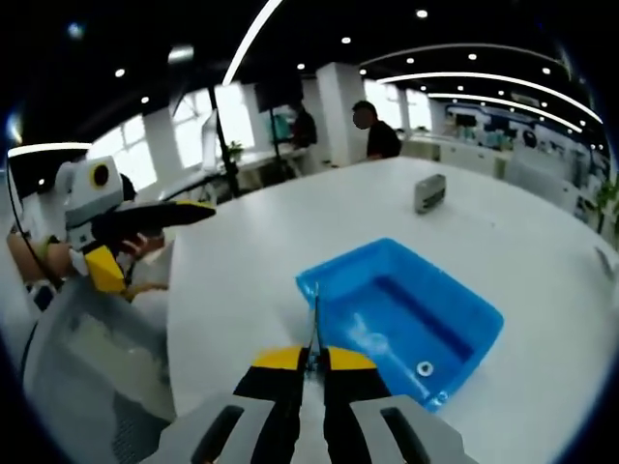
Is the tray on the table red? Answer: No, the tray on the table is blue.
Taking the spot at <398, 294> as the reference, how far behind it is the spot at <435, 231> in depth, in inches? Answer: 4.2 inches.
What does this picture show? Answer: A gripper with black and yellow fingers is held over a white table in an office-like room, with people and bright windows in the background.
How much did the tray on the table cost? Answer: The photo can't tell how much the tray cost.
